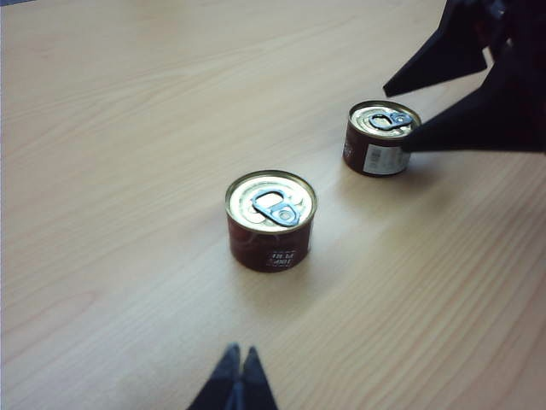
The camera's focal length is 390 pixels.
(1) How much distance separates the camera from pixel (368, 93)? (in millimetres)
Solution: It's about 414 millimetres away.
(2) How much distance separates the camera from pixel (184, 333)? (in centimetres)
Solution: Its depth is about 21 centimetres.
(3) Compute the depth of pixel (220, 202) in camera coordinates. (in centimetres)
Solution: Its depth is about 28 centimetres.
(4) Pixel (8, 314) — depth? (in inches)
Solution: Maybe 8 inches.
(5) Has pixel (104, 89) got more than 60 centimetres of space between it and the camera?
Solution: no
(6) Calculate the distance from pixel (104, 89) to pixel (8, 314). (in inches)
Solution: Looks like 11 inches.
